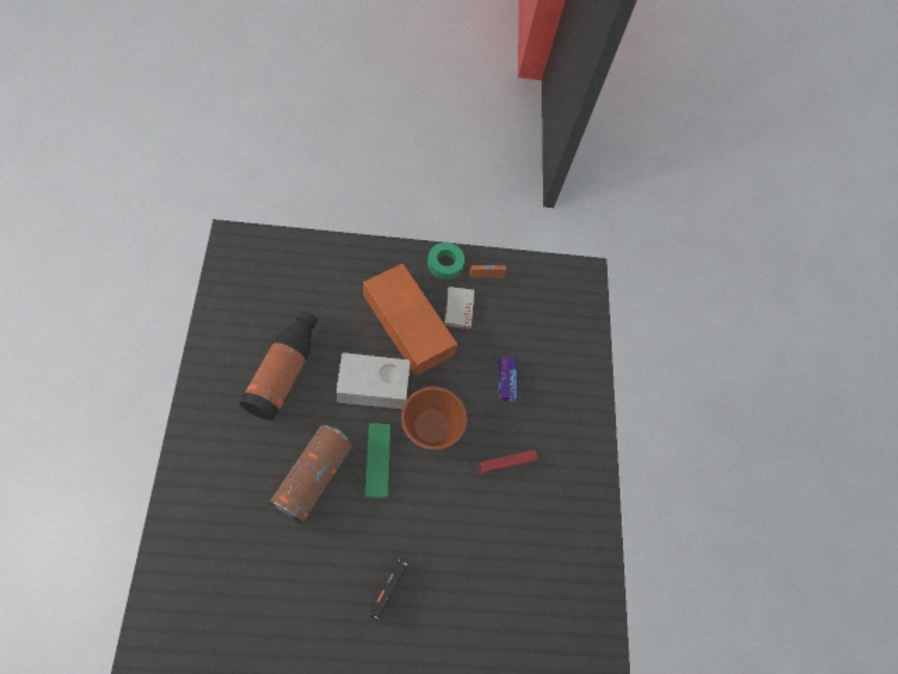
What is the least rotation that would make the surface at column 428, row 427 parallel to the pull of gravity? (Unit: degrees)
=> 90 degrees
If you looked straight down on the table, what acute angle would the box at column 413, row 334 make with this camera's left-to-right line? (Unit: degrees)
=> 58 degrees
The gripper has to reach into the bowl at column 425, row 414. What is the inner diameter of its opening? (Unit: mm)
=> 87 millimetres
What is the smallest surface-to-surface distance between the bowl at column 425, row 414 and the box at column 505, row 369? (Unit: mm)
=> 67 millimetres
